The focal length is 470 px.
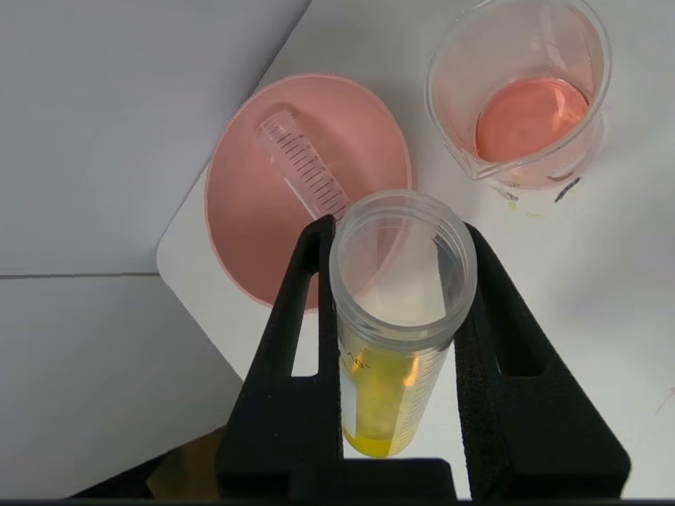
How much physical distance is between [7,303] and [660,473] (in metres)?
0.46

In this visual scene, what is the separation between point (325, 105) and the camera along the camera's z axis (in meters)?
0.31

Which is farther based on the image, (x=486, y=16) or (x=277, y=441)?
(x=486, y=16)

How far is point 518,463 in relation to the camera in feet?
0.21

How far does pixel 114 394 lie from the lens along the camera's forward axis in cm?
57.2

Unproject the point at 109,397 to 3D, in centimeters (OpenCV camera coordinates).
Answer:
(-27.2, 17.2, 56.6)

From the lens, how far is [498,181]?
0.999ft

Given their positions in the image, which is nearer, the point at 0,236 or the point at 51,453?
the point at 0,236

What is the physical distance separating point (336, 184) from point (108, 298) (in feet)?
0.87

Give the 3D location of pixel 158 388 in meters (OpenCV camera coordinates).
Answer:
(-0.242, 0.183, 0.643)

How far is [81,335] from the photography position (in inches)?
17.88

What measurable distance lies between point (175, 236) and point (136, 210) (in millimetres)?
51

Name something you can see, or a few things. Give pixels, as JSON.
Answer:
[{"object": "empty clear graduated tube", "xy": [302, 160]}, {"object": "beaker", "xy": [456, 77]}]

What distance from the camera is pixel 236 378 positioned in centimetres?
83.1

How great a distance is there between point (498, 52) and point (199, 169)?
10.67 inches

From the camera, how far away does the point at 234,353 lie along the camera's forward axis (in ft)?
1.35

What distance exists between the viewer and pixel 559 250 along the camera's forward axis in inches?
11.57

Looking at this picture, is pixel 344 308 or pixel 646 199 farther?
pixel 646 199
